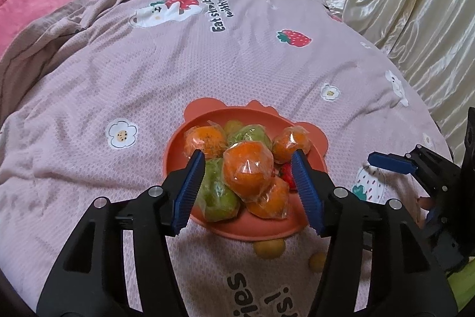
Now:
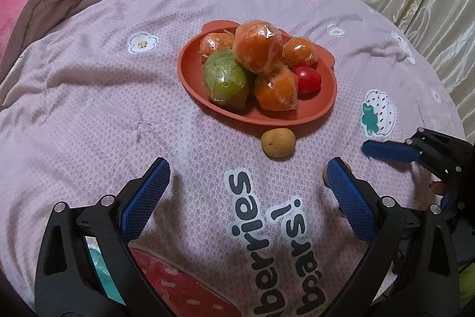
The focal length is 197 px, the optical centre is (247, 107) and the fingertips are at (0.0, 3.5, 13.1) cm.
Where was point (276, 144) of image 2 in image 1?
[267, 251]
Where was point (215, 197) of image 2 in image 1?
[217, 294]
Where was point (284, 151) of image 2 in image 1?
[275, 255]
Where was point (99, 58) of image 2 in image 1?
[81, 161]
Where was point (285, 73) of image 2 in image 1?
[276, 189]
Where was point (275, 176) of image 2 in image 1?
[266, 271]
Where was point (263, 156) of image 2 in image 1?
[256, 257]
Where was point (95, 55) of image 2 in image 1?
[75, 152]
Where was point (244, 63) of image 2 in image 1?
[234, 191]
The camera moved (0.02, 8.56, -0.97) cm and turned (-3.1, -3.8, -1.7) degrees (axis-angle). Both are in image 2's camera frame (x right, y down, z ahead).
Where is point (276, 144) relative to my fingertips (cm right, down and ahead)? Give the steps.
Match in image 1: (267, 251)
Lens distortion: too large to triangulate
Estimated depth ≈ 14.4 cm
Right of the camera = (x − centre x) × depth ÷ focal length = (276 − 247) × 14.4 ÷ 197 = 2.1 cm
Down from the camera = (y − centre y) × depth ÷ focal length = (144 − 107) × 14.4 ÷ 197 = 2.7 cm
Offset = (right, down, depth) − fingertips = (2.1, 2.7, 14.4) − (0.0, 3.5, 13.1) = (2.1, -0.8, 1.3) cm
If I closed now, would that point be between the fingertips? maybe
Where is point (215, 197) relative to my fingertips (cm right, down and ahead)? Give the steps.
Match in image 1: (217, 294)
Lens distortion: too large to triangulate
Estimated depth ≈ 12.5 cm
Right of the camera ≈ -2.2 cm
Down from the camera ≈ 6.3 cm
Offset = (right, down, depth) − fingertips = (-2.2, 6.3, 12.5) − (0.0, 3.5, 13.1) = (-2.2, 2.8, -0.6) cm
If I closed now, would that point be between the fingertips? no
